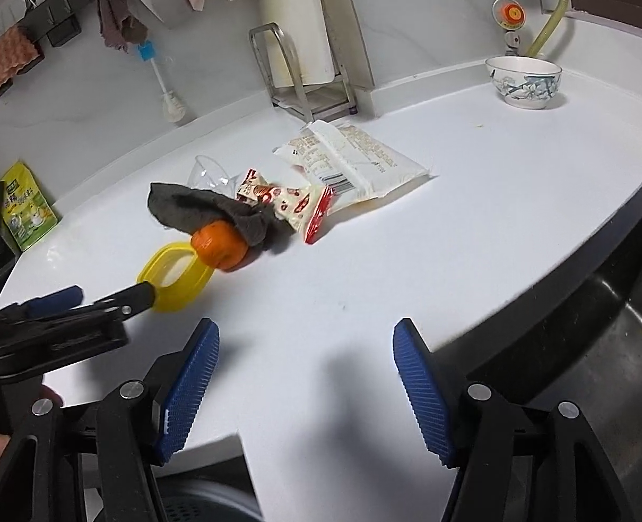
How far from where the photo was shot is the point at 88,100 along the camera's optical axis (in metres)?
0.461

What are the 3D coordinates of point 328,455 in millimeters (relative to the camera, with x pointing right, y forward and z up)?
(5, 143, -98)

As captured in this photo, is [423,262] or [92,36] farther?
[92,36]

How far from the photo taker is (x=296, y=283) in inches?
9.34

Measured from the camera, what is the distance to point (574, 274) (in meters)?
0.172

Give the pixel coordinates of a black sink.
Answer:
(622, 311)

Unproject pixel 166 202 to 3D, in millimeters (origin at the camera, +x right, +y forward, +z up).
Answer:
(-131, 252, 49)

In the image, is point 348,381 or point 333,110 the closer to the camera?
point 348,381

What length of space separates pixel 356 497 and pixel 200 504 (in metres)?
0.150

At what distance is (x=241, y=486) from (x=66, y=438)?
182 mm

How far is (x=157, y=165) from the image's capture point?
1.820 feet

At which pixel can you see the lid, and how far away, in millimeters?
(173, 279), 266 millimeters

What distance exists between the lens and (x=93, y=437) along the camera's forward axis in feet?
0.195

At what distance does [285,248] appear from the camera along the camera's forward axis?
0.269 meters

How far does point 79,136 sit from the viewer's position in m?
0.494

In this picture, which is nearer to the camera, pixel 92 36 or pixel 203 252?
pixel 203 252

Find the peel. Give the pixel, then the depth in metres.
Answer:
(219, 242), 0.244 metres

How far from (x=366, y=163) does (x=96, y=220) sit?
0.460 metres

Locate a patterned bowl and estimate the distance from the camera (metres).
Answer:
(522, 83), 0.316 metres

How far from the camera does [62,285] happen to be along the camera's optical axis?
0.338 m

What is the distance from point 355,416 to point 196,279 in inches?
6.69
